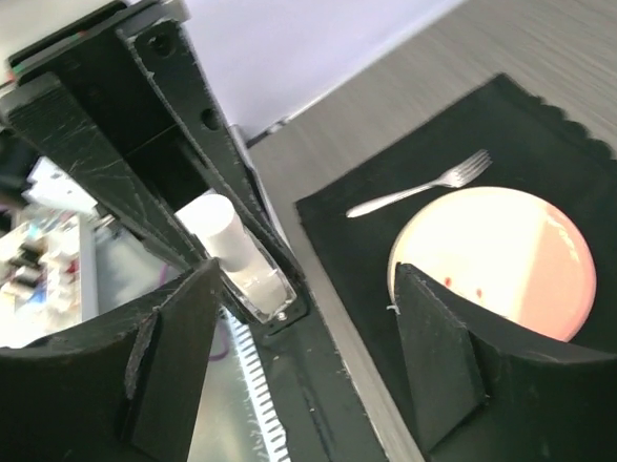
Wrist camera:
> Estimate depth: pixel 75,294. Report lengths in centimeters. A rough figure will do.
I'd estimate 68 cm.
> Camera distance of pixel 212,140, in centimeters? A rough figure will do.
Approximately 17 cm.
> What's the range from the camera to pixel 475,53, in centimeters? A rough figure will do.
It's 60 cm away.
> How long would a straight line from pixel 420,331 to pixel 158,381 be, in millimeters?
Estimated: 67 mm.
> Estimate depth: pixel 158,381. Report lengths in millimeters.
Roughly 91 mm from the viewpoint.
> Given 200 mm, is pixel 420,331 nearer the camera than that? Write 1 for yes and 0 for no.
1
